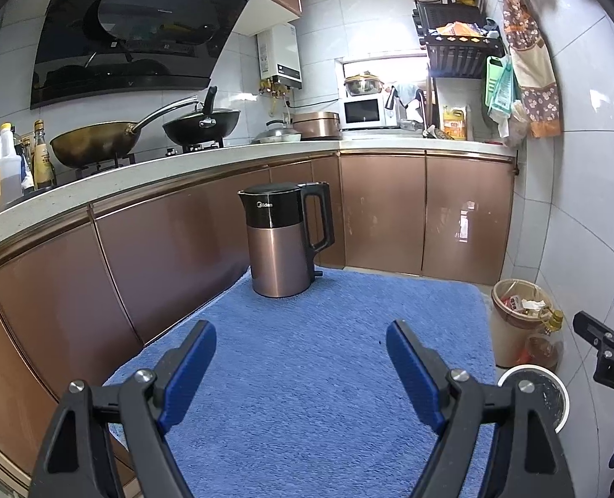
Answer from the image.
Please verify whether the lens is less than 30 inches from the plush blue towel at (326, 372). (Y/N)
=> Y
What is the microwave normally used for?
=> It is normally used for heating or reheating food.
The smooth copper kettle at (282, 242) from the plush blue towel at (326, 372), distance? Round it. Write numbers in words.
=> Eleven inches
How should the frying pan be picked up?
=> Grip it by its long handle and keep it level, taking care in case the metal is hot.
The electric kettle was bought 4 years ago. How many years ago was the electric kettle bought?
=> The electric kettle was bought 4 years ago.
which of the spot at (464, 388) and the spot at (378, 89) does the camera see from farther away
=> The spot at (378, 89)
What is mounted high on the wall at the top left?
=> A black range hood
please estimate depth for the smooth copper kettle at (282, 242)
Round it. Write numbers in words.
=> Twenty-one inches
